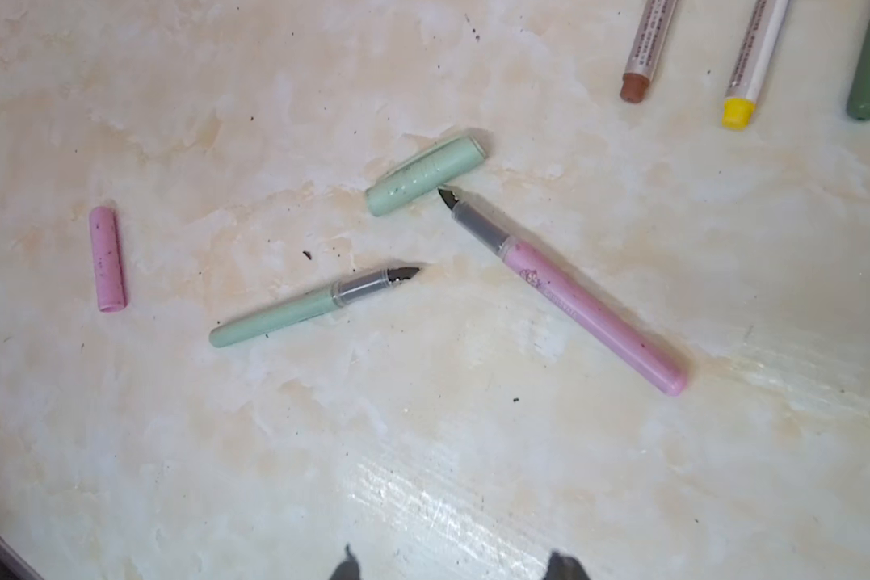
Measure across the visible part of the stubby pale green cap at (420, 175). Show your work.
Actual size ≈ 5.7 cm
Opposite edges: (366, 205), (480, 143)
Size in the image = sqrt((480 - 366)^2 + (205 - 143)^2) = 130 px
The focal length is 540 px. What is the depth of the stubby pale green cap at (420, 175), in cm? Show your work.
Depth = focal length * actual size / size in the image = 540 * 5.7 / 130 = 23.7 cm
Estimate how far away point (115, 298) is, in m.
0.313
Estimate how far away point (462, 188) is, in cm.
24.2
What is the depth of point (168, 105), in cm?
31.8
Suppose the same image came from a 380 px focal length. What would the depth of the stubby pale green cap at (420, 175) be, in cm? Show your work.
Depth = focal length * actual size / size in the image = 380 * 5.7 / 130 = 16.7 cm
